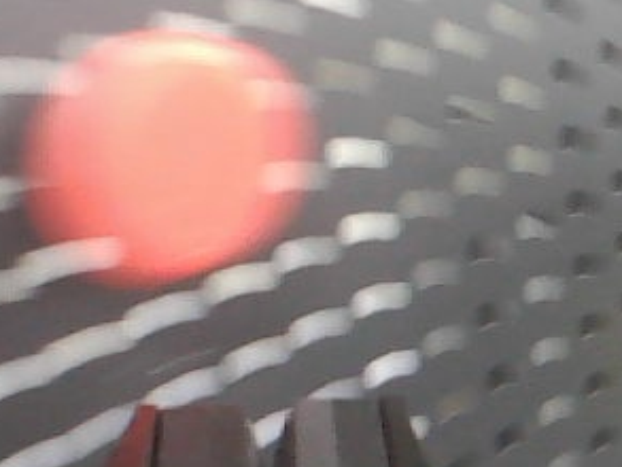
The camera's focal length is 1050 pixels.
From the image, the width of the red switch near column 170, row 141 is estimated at 3.9 cm.
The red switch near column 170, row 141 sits 16.2 cm from the camera.
